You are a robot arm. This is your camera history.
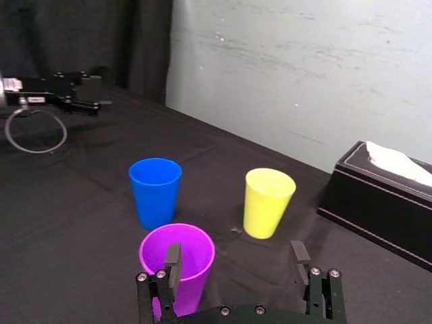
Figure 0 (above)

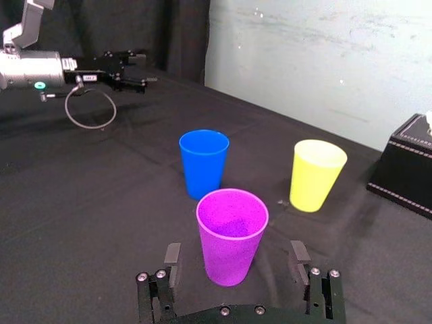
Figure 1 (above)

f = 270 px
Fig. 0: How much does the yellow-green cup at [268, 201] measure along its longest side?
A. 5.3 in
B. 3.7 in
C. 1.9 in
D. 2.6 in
B.
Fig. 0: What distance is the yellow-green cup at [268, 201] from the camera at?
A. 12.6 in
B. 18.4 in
A.
